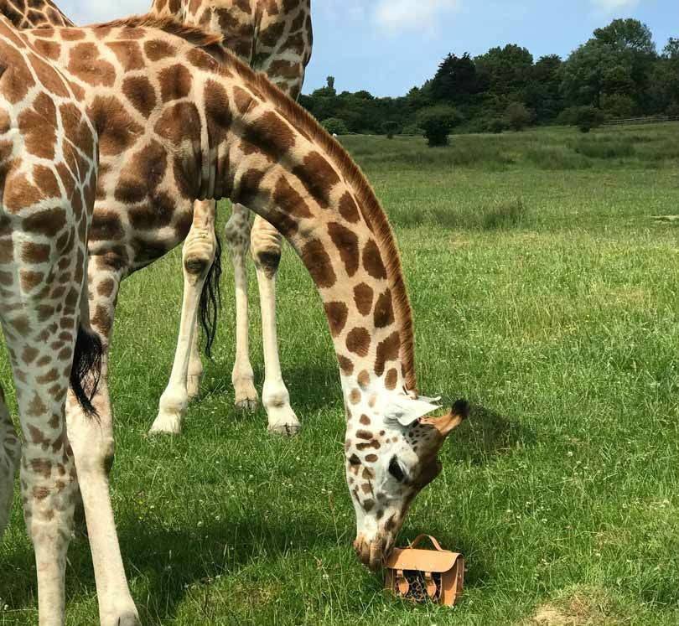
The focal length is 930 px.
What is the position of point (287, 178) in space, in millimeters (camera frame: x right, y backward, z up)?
(-252, -4562, 660)

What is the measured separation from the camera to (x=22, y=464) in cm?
355

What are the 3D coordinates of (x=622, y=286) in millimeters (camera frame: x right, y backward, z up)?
(2900, -9562, 275)

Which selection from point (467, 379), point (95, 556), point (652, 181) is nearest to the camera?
point (95, 556)

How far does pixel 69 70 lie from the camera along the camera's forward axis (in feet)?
14.4

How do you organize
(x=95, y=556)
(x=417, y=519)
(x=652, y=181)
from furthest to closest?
(x=652, y=181) > (x=417, y=519) > (x=95, y=556)

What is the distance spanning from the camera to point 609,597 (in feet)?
13.8

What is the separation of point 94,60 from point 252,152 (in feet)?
2.82

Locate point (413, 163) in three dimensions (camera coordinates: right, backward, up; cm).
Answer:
(277, -3484, 557)

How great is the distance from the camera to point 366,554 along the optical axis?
14.6ft

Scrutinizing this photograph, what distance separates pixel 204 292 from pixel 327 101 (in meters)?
71.0

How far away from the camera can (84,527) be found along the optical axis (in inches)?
200

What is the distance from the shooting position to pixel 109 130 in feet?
14.3

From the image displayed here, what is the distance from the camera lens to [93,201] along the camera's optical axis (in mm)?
3717

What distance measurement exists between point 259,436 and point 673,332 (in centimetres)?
364

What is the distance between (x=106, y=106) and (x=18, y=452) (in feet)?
5.41

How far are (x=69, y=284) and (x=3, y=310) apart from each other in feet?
0.85

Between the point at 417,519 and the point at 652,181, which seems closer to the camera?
the point at 417,519

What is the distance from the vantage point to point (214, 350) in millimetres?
8516

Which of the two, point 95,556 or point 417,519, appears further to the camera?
point 417,519

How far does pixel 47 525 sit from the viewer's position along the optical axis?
354cm

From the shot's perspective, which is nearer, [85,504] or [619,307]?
[85,504]

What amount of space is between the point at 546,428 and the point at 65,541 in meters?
3.66
